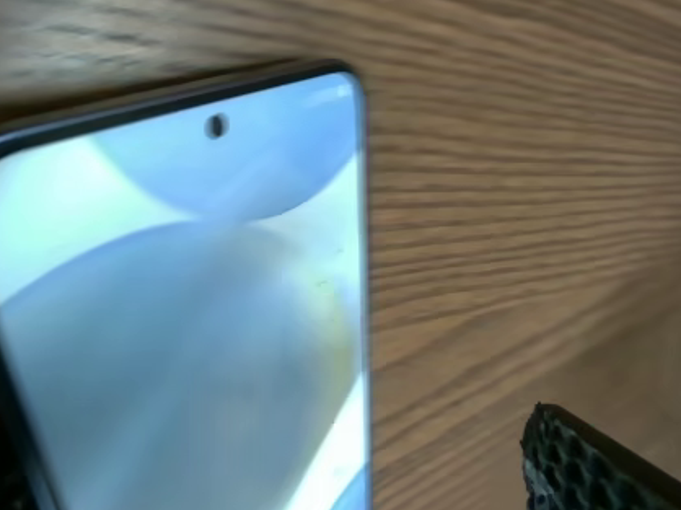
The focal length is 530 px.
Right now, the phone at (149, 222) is 1.8 inches from the gripper tips.
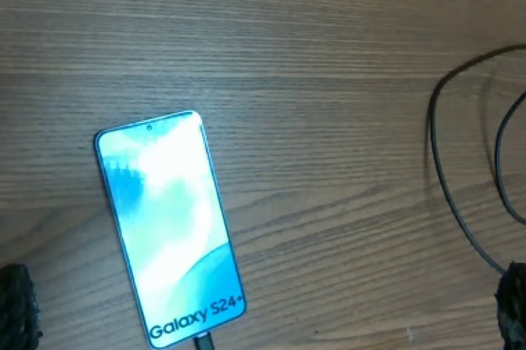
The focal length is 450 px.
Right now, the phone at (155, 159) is 9.1 inches from the gripper tips.
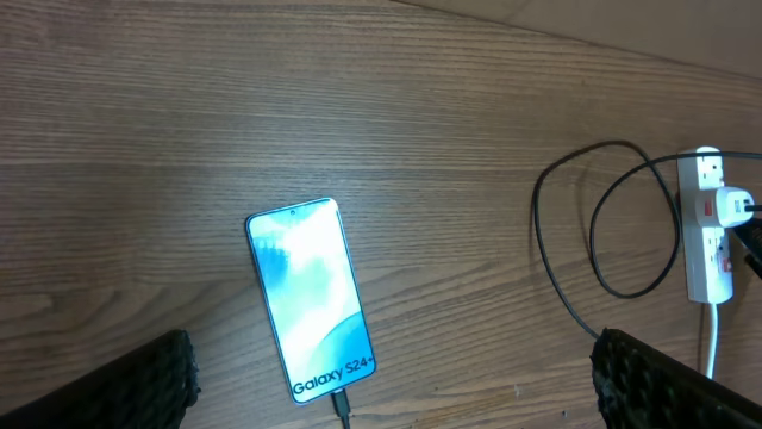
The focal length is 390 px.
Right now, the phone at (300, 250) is 9.0 inches from the gripper tips.
